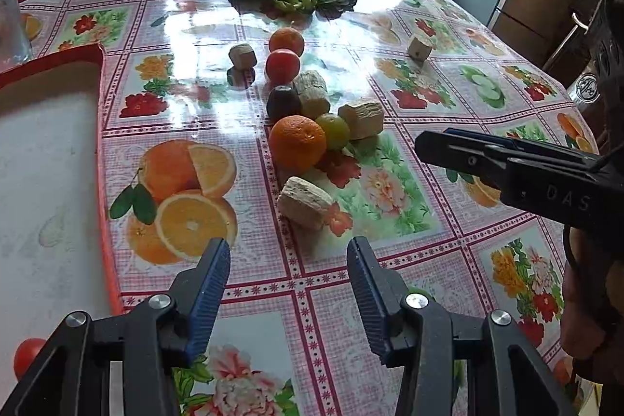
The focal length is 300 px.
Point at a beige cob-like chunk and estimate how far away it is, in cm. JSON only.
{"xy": [303, 202], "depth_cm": 16.0}
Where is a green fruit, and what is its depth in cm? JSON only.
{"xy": [335, 128], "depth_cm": 20.4}
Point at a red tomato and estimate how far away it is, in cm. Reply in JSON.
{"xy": [282, 67], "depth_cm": 24.2}
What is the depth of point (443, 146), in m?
0.148
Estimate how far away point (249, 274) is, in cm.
15.1
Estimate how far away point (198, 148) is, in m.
0.200
